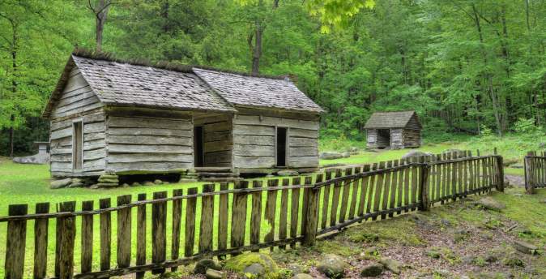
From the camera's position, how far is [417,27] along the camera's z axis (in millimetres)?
49469

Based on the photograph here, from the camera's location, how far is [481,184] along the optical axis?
38.7ft

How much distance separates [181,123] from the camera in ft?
53.7

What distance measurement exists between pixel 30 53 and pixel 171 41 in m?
9.59

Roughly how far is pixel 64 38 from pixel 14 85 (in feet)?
20.3

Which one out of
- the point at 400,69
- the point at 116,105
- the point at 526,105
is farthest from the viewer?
the point at 400,69

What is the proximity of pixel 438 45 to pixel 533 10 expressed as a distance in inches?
495

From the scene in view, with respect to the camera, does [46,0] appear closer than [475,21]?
Yes

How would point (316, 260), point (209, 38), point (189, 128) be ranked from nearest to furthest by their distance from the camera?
point (316, 260), point (189, 128), point (209, 38)

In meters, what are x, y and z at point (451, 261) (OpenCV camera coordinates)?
(2.85, 1.95, 6.49)

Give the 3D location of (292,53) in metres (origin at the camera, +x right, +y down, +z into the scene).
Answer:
(2.41, -10.91, 51.34)

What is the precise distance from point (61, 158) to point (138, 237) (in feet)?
47.4

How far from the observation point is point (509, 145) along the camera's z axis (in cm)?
2012

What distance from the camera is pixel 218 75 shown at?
20.5 m

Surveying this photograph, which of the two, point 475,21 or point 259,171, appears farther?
point 475,21

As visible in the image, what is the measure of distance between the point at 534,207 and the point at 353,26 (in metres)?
47.0

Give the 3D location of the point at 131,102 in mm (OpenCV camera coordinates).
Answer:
(-5003, -1304, 14375)

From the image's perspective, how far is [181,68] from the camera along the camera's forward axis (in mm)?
19547

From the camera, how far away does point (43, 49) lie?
26.7 metres

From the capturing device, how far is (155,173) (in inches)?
613

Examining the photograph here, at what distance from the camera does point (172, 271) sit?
5172 millimetres

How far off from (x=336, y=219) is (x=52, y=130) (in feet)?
52.2

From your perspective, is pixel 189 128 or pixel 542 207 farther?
pixel 189 128
